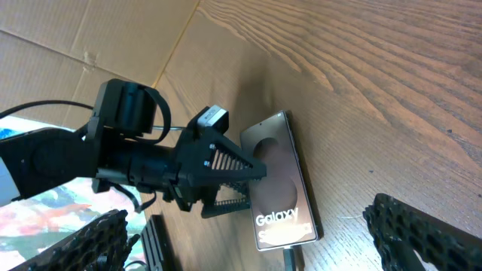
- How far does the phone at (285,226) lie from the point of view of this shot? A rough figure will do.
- 0.28 m
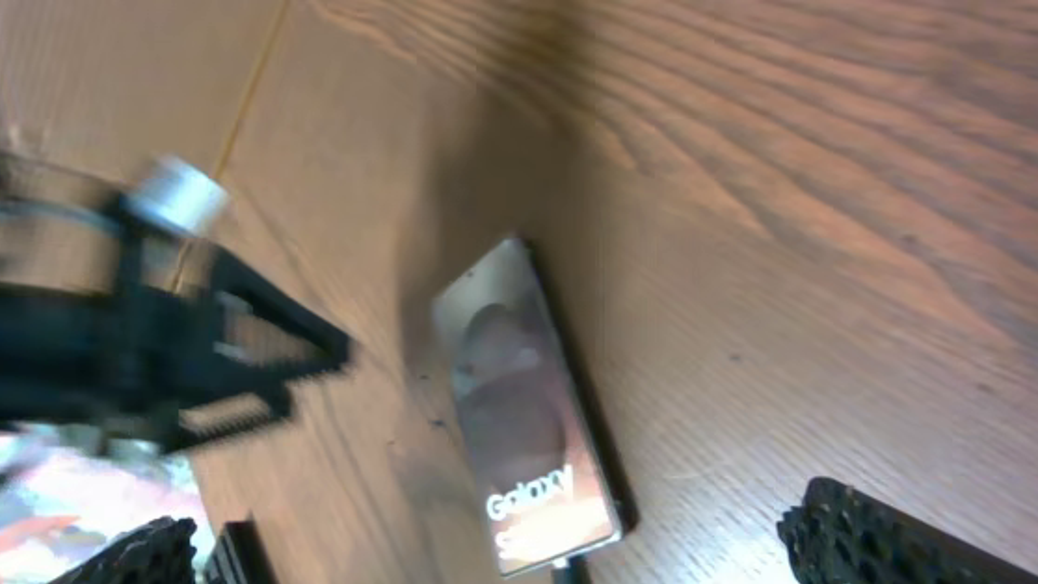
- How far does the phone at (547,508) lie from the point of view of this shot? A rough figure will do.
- 0.28 m
